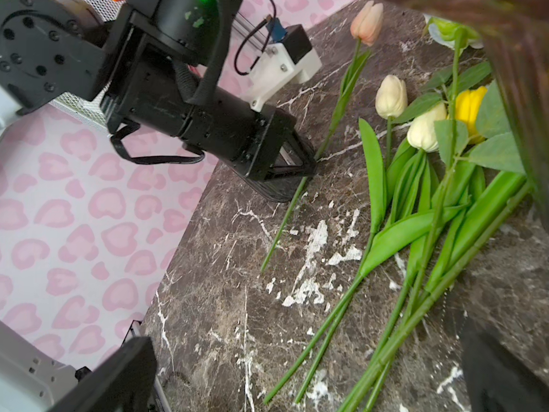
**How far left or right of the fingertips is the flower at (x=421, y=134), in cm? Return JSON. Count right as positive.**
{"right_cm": 10.7}

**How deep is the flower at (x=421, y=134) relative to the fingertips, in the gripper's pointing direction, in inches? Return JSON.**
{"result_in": 8.5}

